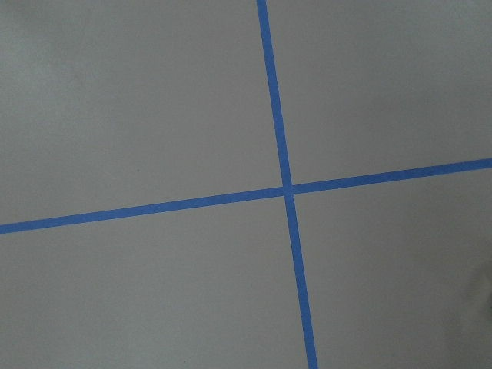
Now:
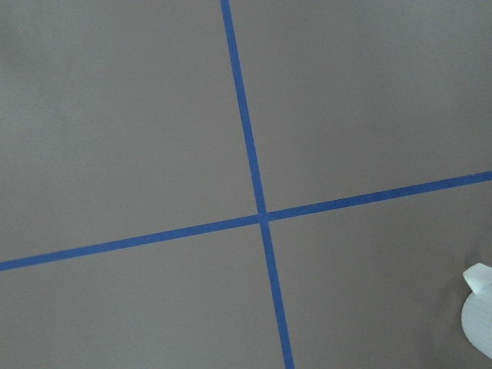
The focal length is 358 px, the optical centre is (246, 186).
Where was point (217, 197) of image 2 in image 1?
[240, 167]
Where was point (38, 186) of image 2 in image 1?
[50, 147]
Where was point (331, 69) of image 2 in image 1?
[368, 35]
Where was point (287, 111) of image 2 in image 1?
[319, 78]
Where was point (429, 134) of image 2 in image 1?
[469, 109]
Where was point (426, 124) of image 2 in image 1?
[466, 99]
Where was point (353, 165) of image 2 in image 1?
[386, 139]
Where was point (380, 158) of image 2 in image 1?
[416, 133]
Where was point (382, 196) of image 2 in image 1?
[415, 173]
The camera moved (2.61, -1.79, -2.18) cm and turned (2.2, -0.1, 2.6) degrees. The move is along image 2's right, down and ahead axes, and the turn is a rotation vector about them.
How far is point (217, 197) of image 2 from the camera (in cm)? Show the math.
Match in image 1: (240, 167)
Lens distortion: small
Corrected for the turn = (240, 167) rotated by (-2.2, 0.1, -2.6) degrees = (240, 181)
Disparity in x = 240 - 217 = 23 px
Pixels from centre = 240 - 246 = -6 px
Depth = (focal length · move right - pixels from centre · move ahead) / disparity = (358 · 2.61 - (-6) · (-2.18)) / 23 = (934.38 - 13.08) / 23 = 921.3 / 23 = 40.1 cm
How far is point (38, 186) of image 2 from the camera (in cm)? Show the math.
Match in image 1: (50, 147)
Lens distortion: small
Corrected for the turn = (50, 147) rotated by (-2.2, 0.1, -2.6) degrees = (50, 170)
Disparity in y = 170 - 186 = -16 px
Pixels from centre = 170 - 186 = -16 px
Depth = (focal length · move down - pixels from centre · move ahead) / disparity = (358 · (-1.79) - (-16) · (-2.18)) / (-16) = (-640.82 - 34.88) / (-16) = -675.7 / (-16) = 42.2 cm
